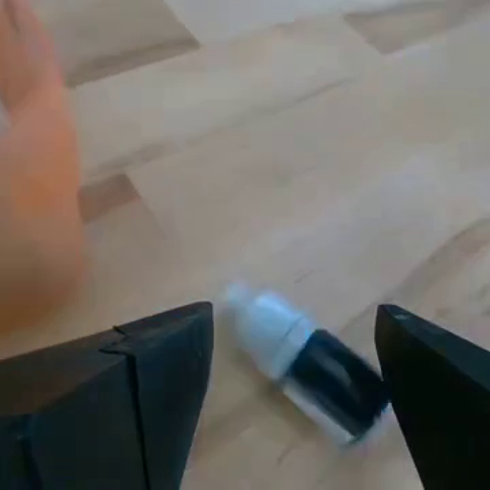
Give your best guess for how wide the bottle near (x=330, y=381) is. 1.7 centimetres
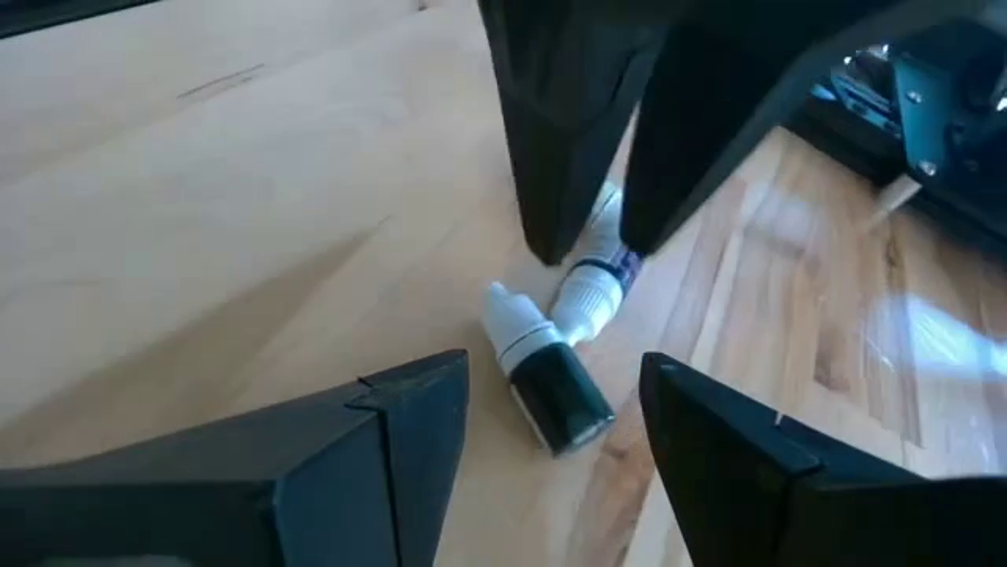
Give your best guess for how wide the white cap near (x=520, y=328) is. 1.5 centimetres
